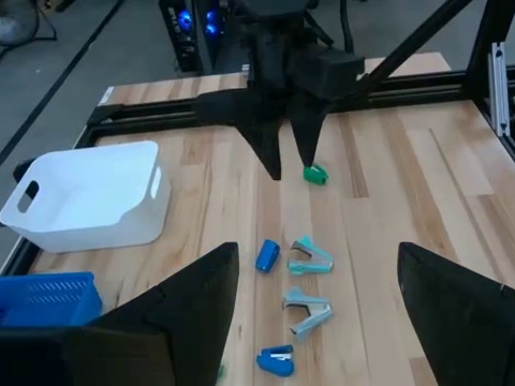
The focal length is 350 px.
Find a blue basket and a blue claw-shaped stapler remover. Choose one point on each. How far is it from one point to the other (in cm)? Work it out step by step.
Blue basket: at (54, 299), depth ≈ 43.5 cm
Blue claw-shaped stapler remover: at (276, 362), depth ≈ 35.7 cm
Gap across the image ≈ 28.7 cm
Depth gap = 43.5 - 35.7 = 7.8 cm
Total distance = sqrt(gap across the image^2 + depth gap^2) = sqrt(28.7^2 + 7.8^2) = 29.7 cm
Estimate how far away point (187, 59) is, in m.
2.380
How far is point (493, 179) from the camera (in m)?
0.513
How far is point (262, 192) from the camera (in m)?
0.541
